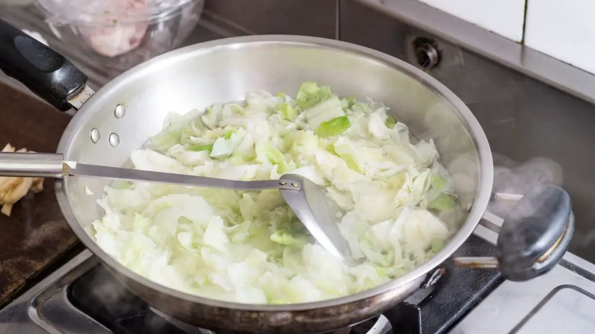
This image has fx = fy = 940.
If I'm looking through this camera, how far away is the black pan handle @ (531, 236) in centimetres? No need to be exact. Answer in a sentence. Its depth is about 64 cm.
